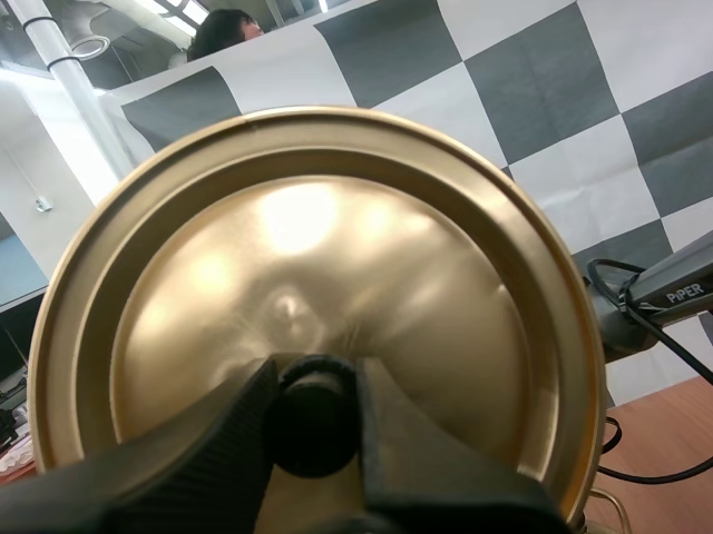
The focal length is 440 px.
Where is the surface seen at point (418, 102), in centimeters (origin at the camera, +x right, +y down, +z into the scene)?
(7.6, -23.2, 61.3)

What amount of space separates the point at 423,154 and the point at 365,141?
2.0cm

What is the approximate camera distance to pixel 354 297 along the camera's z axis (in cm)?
14.5

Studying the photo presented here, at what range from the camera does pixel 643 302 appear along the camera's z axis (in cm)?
33.8

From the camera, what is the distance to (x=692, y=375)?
618mm

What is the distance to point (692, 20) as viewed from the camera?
0.533 metres

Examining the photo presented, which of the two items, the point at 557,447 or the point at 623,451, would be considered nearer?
the point at 557,447

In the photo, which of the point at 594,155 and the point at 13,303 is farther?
the point at 13,303

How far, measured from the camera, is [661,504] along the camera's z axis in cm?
48.4

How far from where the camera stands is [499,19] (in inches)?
22.56

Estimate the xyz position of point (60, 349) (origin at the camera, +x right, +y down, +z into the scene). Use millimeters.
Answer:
(-99, 27, 140)

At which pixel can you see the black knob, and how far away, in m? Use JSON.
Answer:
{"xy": [313, 427], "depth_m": 0.110}

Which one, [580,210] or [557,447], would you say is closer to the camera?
[557,447]

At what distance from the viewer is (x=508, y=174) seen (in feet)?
2.013

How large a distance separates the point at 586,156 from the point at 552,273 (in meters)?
0.533

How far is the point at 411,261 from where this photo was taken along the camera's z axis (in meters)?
0.146

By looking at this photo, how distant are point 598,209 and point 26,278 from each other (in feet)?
11.888

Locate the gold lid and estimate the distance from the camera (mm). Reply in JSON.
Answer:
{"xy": [335, 256], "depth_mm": 146}

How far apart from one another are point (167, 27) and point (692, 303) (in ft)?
11.890
